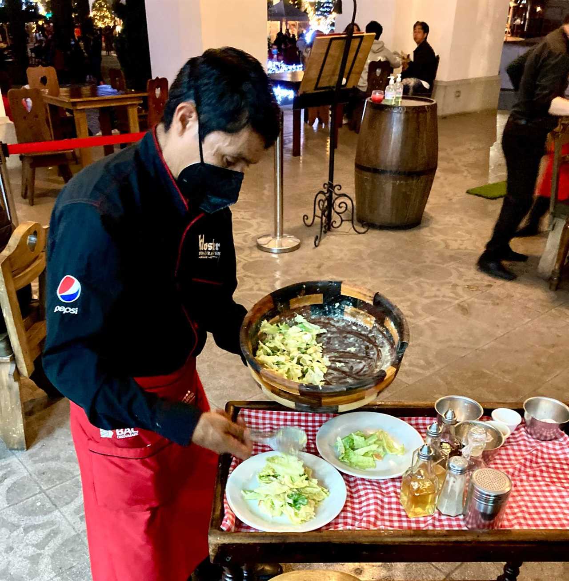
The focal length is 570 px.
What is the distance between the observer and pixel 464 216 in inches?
210

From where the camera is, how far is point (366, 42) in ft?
14.9

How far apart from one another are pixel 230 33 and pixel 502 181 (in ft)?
12.9

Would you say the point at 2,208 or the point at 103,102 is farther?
the point at 103,102

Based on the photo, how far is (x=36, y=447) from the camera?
259cm

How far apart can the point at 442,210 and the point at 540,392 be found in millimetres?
2877

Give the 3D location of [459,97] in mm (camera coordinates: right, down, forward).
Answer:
(2978, -3296, 9641)

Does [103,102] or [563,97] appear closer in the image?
[563,97]

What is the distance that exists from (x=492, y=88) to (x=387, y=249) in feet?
22.8

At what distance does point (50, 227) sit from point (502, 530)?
3.91ft

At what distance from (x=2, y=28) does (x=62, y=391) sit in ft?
44.2

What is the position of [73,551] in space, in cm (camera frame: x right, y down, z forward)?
(-77, 96, 207)

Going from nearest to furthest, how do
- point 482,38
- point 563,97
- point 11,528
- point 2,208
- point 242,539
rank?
point 242,539 < point 11,528 < point 2,208 < point 563,97 < point 482,38

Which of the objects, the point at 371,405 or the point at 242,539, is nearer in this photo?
the point at 242,539

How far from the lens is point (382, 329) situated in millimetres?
1562

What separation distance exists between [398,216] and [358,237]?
15.8 inches

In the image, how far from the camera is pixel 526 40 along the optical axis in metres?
11.4

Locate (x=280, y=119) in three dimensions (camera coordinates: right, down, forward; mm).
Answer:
(-10, -398, 1313)

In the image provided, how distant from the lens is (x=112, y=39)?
12.8 metres

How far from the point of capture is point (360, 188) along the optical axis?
4930 millimetres

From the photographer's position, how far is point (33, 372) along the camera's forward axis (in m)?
2.73

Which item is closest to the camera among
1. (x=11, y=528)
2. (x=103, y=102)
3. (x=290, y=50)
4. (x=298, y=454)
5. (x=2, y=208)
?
(x=298, y=454)

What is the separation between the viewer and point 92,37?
39.8 feet
